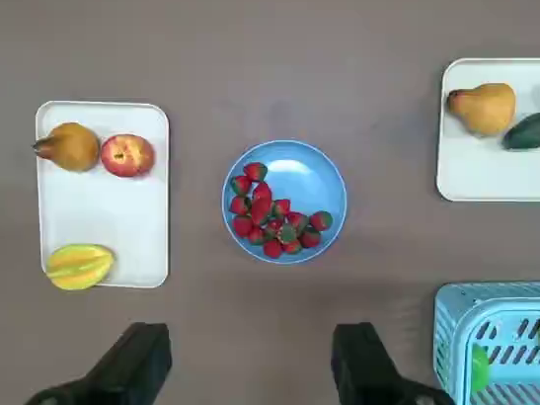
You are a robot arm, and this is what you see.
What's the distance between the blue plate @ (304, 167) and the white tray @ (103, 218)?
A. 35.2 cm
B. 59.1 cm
A. 35.2 cm
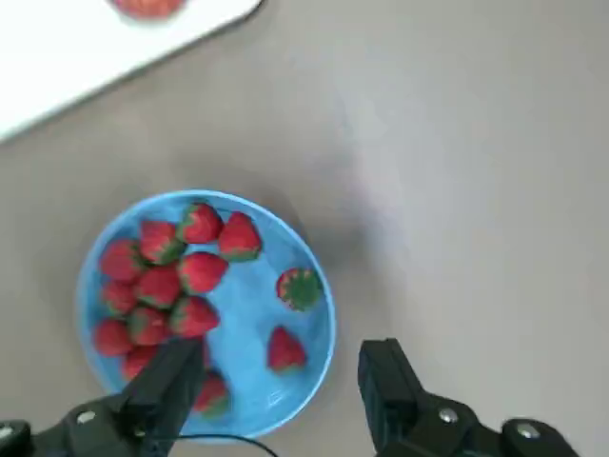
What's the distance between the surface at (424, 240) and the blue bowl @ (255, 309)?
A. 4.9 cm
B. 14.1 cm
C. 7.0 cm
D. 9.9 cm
B. 14.1 cm
